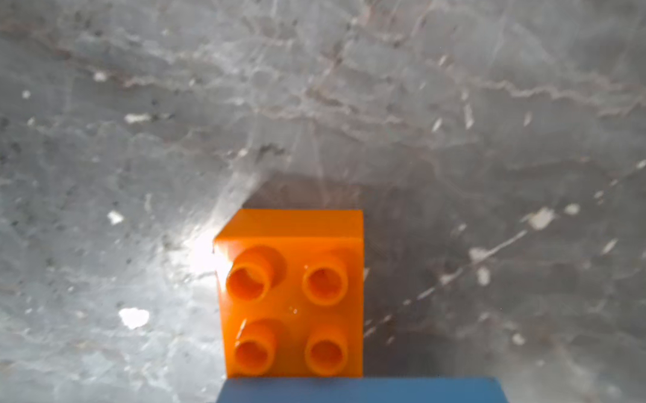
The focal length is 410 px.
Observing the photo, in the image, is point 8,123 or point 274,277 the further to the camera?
point 8,123

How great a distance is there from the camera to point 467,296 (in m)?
0.10

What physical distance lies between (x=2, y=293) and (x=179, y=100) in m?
0.07

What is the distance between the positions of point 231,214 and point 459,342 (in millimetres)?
69

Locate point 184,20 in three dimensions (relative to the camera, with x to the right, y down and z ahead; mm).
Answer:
(-30, -38, 95)

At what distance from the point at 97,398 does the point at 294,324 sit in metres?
0.08

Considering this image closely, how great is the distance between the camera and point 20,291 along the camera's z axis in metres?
0.12

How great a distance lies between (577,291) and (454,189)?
0.04 meters

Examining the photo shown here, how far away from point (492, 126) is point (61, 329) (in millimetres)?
127

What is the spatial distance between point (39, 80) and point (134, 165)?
0.03 m

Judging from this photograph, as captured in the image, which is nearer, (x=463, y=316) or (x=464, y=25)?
(x=464, y=25)

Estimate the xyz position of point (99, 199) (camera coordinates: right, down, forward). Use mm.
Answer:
(-56, -1, 111)

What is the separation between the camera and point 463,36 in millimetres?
87

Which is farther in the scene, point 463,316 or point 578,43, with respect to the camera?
point 463,316

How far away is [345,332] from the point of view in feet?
0.29

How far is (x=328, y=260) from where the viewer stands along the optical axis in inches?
3.35

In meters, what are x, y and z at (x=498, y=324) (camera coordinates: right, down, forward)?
(0.048, 0.031, 0.106)

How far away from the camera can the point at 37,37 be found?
0.331ft

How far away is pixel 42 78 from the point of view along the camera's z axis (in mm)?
103

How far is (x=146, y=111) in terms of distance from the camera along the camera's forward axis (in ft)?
0.34

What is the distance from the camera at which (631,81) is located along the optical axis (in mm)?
85
